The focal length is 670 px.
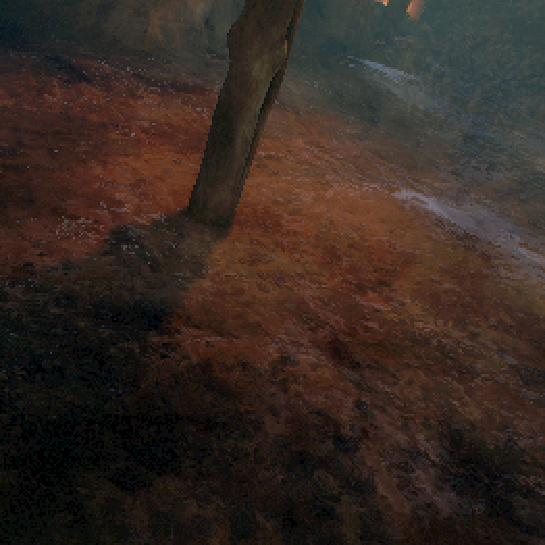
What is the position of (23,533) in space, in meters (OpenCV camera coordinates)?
(-0.88, 0.92, 2.28)

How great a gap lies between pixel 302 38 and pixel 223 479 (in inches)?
514

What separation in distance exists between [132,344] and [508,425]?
92.1 inches

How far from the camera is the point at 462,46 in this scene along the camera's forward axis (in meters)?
22.2

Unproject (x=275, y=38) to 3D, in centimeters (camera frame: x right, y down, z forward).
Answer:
(1, -160, 461)

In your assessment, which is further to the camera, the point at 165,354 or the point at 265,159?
the point at 265,159

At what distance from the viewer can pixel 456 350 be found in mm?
4768

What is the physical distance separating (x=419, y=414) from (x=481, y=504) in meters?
0.66

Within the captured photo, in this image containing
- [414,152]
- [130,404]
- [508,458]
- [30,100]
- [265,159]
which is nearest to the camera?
[130,404]

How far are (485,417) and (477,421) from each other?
0.10 m

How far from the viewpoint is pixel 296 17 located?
4.84 m

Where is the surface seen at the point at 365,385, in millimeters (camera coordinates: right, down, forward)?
(533, 675, 3973)

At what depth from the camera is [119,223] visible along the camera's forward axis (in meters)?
4.80

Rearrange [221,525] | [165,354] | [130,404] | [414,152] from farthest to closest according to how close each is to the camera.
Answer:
[414,152], [165,354], [130,404], [221,525]

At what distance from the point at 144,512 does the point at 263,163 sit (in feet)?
15.4

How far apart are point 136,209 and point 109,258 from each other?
0.86 meters

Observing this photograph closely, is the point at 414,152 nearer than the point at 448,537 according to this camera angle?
No

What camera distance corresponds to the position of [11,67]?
6.89 metres

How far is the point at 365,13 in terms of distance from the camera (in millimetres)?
14756

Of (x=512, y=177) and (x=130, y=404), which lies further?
(x=512, y=177)

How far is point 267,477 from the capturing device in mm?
2969

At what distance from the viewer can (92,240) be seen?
177 inches

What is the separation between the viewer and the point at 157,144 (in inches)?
250
